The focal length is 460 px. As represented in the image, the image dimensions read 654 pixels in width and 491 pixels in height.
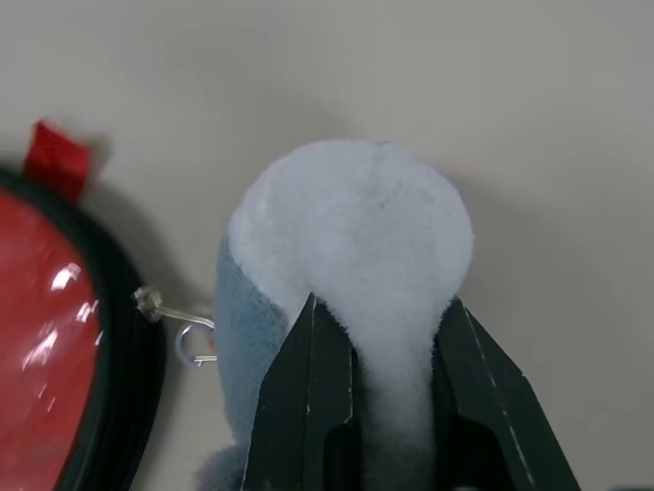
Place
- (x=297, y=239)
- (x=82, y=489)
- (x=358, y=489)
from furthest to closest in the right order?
(x=82, y=489) > (x=297, y=239) > (x=358, y=489)

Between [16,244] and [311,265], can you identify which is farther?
[16,244]

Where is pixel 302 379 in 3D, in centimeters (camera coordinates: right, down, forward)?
(-0.3, 1.9, 6.4)

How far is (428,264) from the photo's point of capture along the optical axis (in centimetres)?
7.5

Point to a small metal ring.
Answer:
(190, 340)

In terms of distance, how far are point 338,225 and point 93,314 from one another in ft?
0.349

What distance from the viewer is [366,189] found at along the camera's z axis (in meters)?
0.082

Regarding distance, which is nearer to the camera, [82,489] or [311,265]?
[311,265]

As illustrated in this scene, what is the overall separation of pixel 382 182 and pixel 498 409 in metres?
0.041

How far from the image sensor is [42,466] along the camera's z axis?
0.146 metres

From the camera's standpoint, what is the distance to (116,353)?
0.472ft

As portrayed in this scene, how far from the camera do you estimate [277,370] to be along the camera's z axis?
0.215ft

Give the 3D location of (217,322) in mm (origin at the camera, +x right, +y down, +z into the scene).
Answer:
(-27, 19, 115)

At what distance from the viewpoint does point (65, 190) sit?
18.0cm

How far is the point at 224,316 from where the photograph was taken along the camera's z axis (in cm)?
10.9

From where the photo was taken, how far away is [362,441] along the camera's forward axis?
0.219 ft
